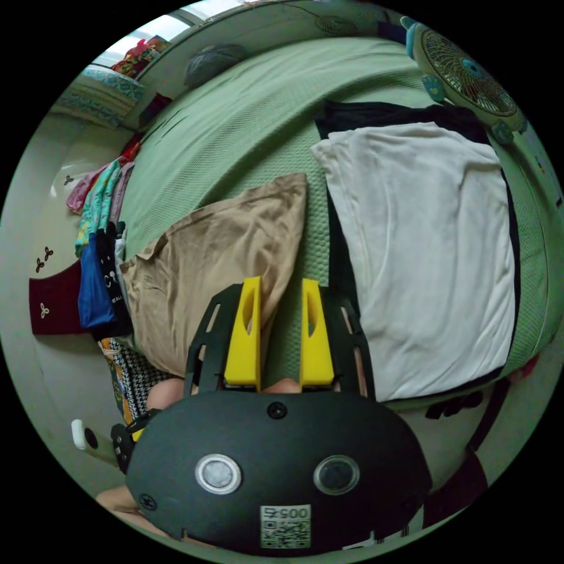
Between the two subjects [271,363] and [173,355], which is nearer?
[271,363]

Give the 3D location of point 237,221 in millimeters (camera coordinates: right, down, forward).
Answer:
(-65, -95, 228)

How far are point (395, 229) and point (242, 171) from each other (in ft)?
0.785

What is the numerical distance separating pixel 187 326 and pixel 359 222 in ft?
1.063

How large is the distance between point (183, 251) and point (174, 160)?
1.102 feet

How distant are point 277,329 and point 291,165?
9.13 inches

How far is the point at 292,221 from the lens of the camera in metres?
0.191

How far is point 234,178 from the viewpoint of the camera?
0.237 m

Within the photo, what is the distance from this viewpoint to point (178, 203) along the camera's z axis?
31.5cm

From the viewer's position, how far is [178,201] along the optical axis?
0.318 m

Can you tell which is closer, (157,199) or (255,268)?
(255,268)

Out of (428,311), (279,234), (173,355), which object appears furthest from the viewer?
(173,355)

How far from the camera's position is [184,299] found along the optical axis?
28.6 centimetres

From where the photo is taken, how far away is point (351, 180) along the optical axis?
0.147 meters

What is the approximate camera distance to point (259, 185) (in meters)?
0.223

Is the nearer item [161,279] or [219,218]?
[219,218]

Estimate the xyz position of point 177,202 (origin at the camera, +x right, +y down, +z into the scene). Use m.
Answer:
(-0.245, -0.197, 0.318)

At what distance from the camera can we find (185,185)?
1.024 ft

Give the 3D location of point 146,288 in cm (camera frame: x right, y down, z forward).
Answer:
(-35.3, 0.6, 34.9)

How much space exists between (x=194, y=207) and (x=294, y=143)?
0.679 ft

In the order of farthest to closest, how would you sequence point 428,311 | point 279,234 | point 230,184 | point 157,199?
point 157,199, point 230,184, point 279,234, point 428,311

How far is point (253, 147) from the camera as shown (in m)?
0.209

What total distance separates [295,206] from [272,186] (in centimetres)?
5.1
